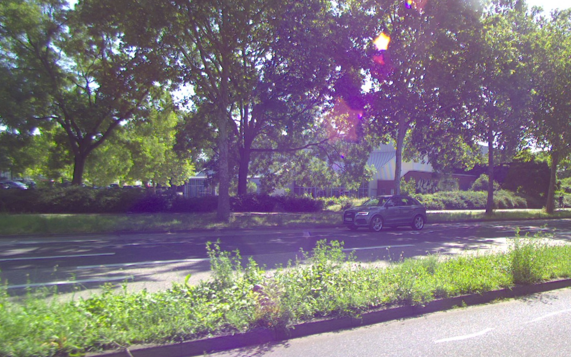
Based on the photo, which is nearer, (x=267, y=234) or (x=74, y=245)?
(x=74, y=245)

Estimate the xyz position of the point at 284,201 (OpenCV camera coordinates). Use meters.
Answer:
(0.00, 1.59, 29.57)

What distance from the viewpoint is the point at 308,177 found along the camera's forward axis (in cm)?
3590

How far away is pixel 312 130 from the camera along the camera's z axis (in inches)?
1363

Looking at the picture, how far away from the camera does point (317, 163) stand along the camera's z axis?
35.6m

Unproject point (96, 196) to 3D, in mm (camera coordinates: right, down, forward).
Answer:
(-10779, 1014, 24450)

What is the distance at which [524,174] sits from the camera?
5009 cm

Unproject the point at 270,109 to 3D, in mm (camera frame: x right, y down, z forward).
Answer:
(-844, -4119, 25632)

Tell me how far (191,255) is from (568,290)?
763cm

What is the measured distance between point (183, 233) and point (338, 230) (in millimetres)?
5849

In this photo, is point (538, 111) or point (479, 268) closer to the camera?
point (479, 268)

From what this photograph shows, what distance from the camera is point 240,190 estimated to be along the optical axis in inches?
1230

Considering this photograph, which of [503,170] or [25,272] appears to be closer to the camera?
[25,272]

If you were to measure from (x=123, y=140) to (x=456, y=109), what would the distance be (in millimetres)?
25384

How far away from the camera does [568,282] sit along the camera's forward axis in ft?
22.9

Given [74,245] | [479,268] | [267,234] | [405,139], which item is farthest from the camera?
[405,139]

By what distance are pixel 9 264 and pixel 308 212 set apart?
58.8 ft

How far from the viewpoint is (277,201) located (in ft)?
96.5

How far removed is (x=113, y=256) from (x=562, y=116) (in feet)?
112

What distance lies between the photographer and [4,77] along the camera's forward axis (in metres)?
22.4

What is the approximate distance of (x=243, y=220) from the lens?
19138mm

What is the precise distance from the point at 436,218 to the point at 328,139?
13.8 metres

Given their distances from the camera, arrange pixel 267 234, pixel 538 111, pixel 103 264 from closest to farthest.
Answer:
pixel 103 264 < pixel 267 234 < pixel 538 111
